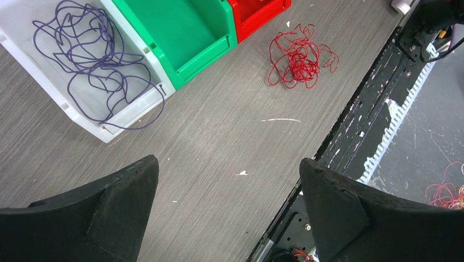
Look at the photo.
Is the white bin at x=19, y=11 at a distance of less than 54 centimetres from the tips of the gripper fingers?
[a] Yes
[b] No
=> [a]
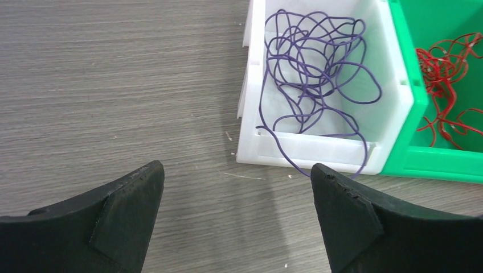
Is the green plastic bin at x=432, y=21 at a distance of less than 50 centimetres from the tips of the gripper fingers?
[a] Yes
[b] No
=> [a]
